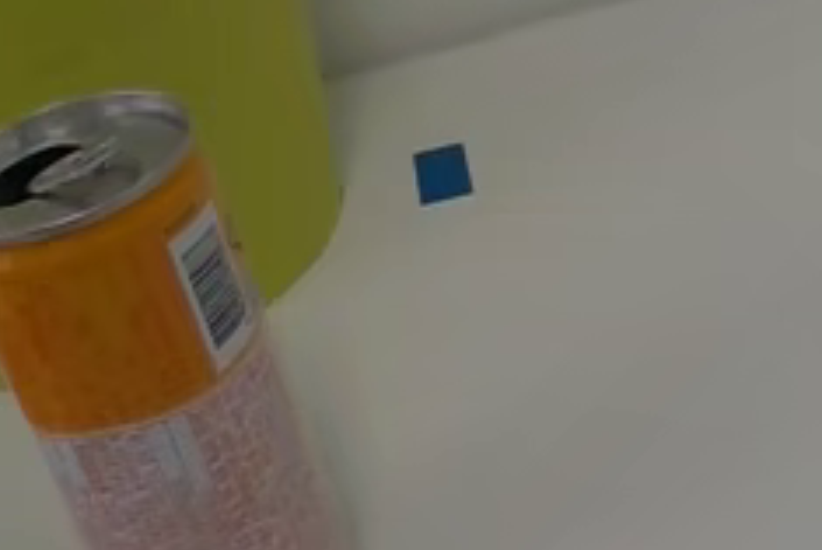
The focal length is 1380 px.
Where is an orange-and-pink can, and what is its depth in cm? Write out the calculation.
Pixel: (106, 275)
Endpoints: (46, 454), (274, 364)
Apparent size = sqrt((274 - 46)**2 + (454 - 364)**2) = 245 px
Physical size ~ 4.7 cm
Depth = focal length * physical size / apparent size = 1380 * 4.7 / 245 = 26.5 cm
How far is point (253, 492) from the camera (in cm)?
27.8
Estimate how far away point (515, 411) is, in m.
0.376
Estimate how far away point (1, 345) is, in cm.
25.6
